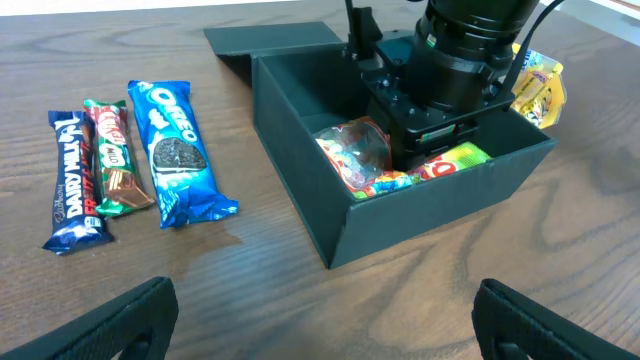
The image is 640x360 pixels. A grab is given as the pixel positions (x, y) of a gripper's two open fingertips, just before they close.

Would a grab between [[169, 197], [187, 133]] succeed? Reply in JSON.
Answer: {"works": false, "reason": "too_narrow"}

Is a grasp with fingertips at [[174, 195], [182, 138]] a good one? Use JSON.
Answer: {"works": false, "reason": "too_narrow"}

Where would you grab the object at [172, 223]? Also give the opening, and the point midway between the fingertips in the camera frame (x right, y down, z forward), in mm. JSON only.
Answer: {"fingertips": [[133, 158], [212, 141]], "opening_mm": 68, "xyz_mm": [-133, -28, 293]}

